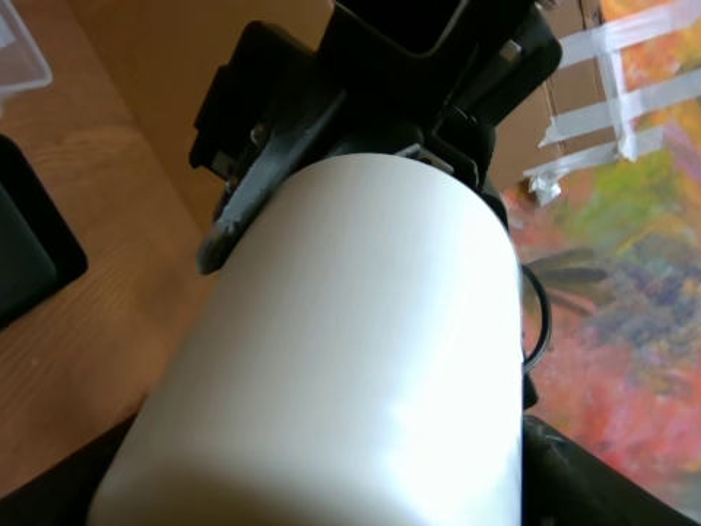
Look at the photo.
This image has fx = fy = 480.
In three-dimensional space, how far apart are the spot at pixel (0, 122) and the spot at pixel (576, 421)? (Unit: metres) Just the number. 1.330
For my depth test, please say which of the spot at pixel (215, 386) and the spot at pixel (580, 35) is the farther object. spot at pixel (580, 35)
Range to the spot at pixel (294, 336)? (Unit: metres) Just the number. 0.072
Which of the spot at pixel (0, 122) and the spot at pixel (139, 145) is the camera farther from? spot at pixel (139, 145)
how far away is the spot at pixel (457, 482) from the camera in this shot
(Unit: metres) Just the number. 0.064
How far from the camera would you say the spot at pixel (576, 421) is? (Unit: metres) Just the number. 1.214
